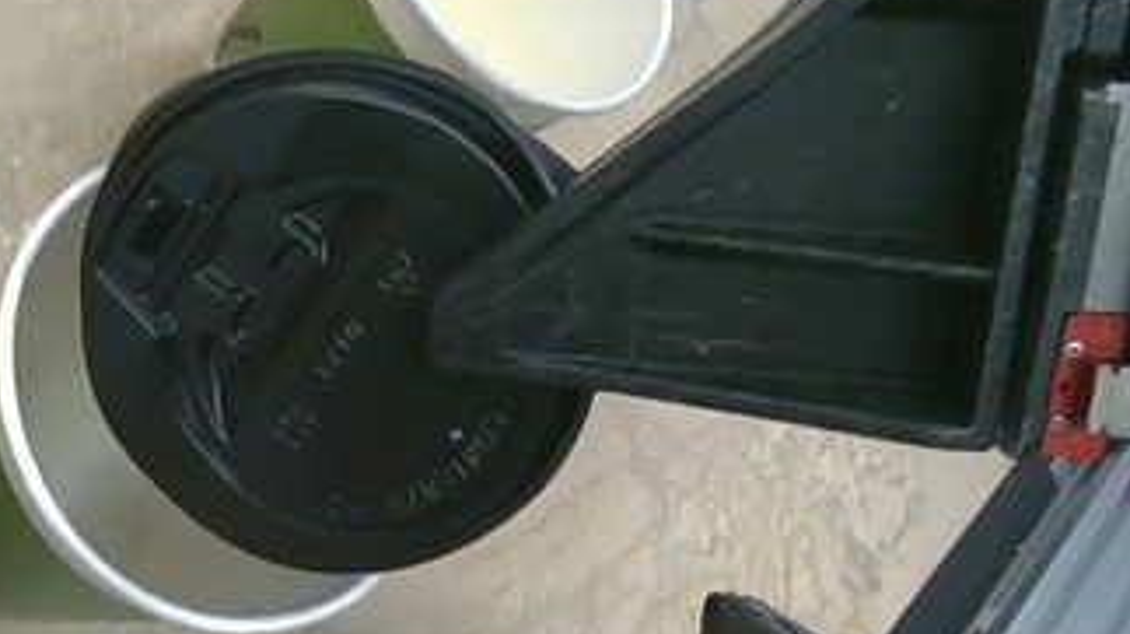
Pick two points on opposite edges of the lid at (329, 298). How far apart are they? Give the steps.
Real size ≈ 7.7 cm
Endpoints: (307, 54), (355, 574)
Apparent size = √((355 − 307)² + (574 − 54)²) = 522 px
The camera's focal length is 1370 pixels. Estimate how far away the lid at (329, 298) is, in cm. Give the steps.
Depth = focal length × real size / apparent size = 1370 × 7.7 / 522 = 20.2 cm
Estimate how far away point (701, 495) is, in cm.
46.3
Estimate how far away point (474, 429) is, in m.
0.21
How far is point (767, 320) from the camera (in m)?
0.18
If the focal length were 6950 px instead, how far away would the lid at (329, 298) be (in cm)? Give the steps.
Depth = focal length × real size / apparent size = 6950 × 7.7 / 522 = 102.5 cm
